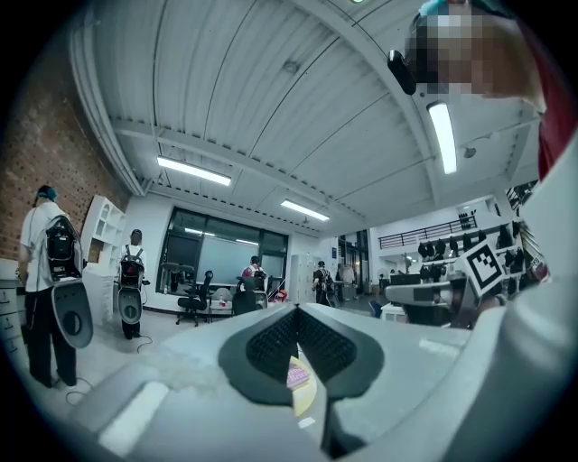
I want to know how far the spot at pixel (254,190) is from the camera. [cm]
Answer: 277.0 cm or so.
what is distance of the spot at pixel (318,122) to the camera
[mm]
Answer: Its depth is about 1297 mm.
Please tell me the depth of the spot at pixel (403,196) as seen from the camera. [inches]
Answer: 94.5 in from the camera.
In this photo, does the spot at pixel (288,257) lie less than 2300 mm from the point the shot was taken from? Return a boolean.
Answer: false
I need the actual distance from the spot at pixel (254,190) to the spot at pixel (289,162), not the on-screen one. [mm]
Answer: Best guess: 1118 mm.
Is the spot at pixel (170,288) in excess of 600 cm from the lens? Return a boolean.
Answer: false
